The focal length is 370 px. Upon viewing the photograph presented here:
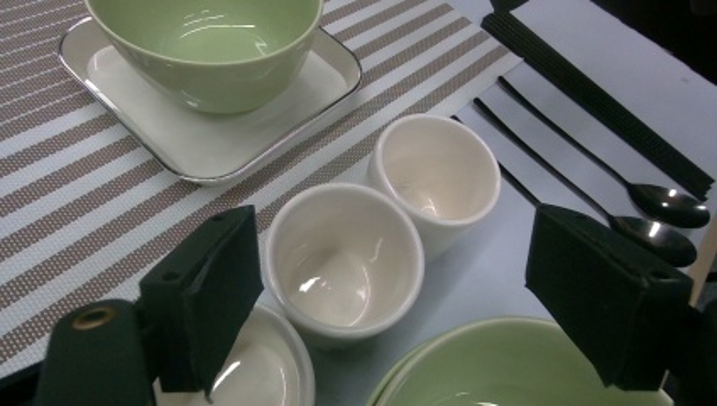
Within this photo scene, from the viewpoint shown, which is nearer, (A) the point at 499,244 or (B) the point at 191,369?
(B) the point at 191,369

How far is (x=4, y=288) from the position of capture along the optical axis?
17.4cm

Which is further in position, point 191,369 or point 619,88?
point 619,88

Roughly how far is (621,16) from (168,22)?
46.9cm

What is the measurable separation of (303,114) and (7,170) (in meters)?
0.169

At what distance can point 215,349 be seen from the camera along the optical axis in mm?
72

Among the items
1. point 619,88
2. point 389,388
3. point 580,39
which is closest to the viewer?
point 389,388

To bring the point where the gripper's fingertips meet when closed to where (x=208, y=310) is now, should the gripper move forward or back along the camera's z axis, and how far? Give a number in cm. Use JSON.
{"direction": "back", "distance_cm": 4.5}

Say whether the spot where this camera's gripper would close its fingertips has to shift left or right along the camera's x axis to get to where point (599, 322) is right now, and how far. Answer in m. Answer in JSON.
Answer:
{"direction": "right", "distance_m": 0.039}

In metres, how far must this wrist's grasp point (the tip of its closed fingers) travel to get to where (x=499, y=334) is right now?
0.059

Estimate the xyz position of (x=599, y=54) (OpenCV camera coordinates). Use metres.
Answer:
(0.241, -0.149, 0.365)

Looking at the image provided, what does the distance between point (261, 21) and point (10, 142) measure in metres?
0.167

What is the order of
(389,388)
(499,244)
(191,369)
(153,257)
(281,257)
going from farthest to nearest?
1. (499,244)
2. (153,257)
3. (281,257)
4. (389,388)
5. (191,369)

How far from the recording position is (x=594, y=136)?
1.014ft

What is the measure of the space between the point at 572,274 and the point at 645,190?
0.870 ft

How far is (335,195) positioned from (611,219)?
0.730 ft

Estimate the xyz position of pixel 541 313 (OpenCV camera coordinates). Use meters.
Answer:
(0.112, 0.067, 0.223)

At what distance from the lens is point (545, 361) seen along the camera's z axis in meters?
0.138

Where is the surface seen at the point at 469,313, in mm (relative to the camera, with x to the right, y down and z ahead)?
(64, 65, 214)

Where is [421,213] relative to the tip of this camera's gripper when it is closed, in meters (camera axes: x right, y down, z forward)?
(0.017, -0.003, 0.045)

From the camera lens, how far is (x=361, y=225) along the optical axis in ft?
0.585

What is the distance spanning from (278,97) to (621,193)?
27.0 cm

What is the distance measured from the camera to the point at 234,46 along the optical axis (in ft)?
0.847

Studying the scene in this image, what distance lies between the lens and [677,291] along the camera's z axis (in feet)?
0.206

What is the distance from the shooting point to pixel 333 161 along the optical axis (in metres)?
0.244

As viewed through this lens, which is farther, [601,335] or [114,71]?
[114,71]

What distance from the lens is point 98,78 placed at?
235 millimetres
